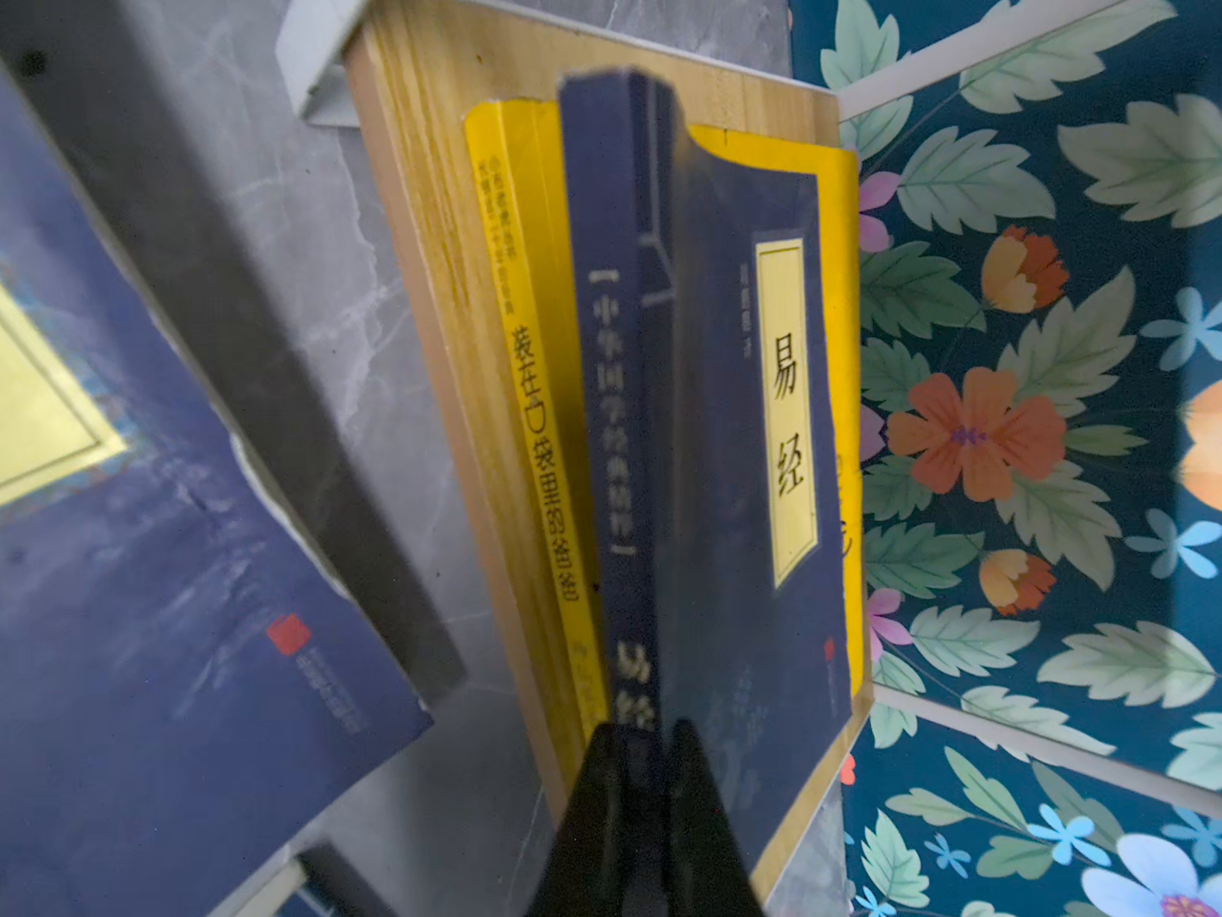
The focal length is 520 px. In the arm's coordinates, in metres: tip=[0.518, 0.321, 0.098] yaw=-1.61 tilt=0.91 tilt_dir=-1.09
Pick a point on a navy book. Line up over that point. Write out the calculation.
Navy book: at (132, 683)
Going straight down, the gripper lands at: (430, 633)
Offset right in the image ≈ -0.060 m
Offset up in the image ≈ 0.014 m, after correcting for the viewing angle (in raw pixels, the point is below the landing spot)
Image right, in the arm's axes = (cos(yaw), sin(yaw)) = (cos(-1.61), sin(-1.61)) = (-0.039, -0.999)
Image up, in the arm's axes = (-sin(yaw), cos(yaw)) = (0.999, -0.039)
Move = offset right × image right + offset up × image up = -0.060 × (-0.039, -0.999) + 0.014 × (0.999, -0.039) = (0.016, 0.059) m
Target = tip + move = (0.518, 0.321) + (0.016, 0.059) = (0.534, 0.380) m
Distance to move = √(0.016² + 0.059²) = 0.061 m
Lined up already (within 0.02 m)? 0.061 ≥ 0.02, so no
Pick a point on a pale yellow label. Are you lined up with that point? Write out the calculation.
Pale yellow label: at (777, 256)
Going straight down, the gripper lands at: (430, 633)
Offset right in the image ≈ 0.064 m
Offset up in the image ≈ 0.096 m
Image right, in the arm's axes = (cos(yaw), sin(yaw)) = (cos(-1.61), sin(-1.61)) = (-0.039, -0.999)
Image up, in the arm's axes = (-sin(yaw), cos(yaw)) = (0.999, -0.039)
Move = offset right × image right + offset up × image up = 0.064 × (-0.039, -0.999) + 0.096 × (0.999, -0.039) = (0.093, -0.068) m
Target = tip + move = (0.518, 0.321) + (0.093, -0.068) = (0.611, 0.253) m
Distance to move = √(0.093² + (-0.068)²) = 0.115 m
Lined up (within 0.02 m)? 0.115 ≥ 0.02, so no
